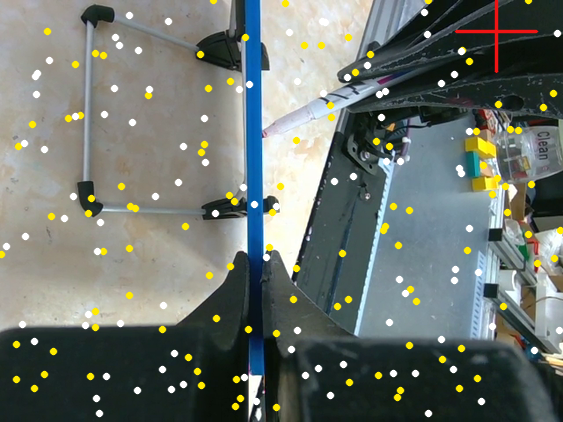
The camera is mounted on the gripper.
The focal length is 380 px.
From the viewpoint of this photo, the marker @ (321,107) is 20.2 cm away.
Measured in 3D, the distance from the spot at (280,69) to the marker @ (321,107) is 24.5 cm.
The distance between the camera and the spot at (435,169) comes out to 67.9 cm.
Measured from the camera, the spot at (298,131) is 43.5 cm away.
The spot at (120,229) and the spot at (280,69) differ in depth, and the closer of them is the spot at (120,229).
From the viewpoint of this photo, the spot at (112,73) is 28.6 cm away.
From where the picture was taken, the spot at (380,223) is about 53.2 cm away.
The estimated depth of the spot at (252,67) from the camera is 14.2 cm.
